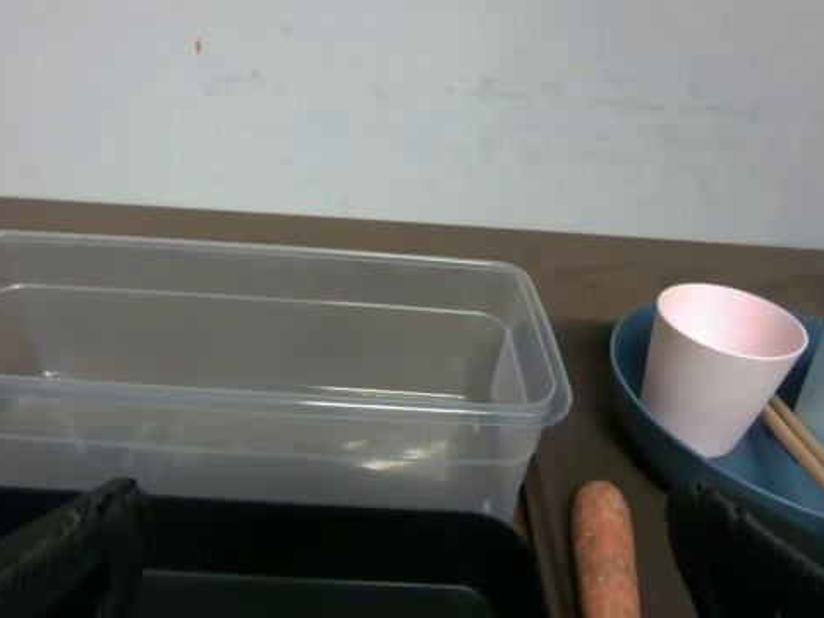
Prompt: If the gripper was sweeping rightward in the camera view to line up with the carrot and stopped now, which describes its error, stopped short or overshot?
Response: Stopped short.

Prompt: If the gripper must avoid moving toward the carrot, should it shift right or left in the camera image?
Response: Left.

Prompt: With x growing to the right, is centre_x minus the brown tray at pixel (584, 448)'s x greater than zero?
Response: No.

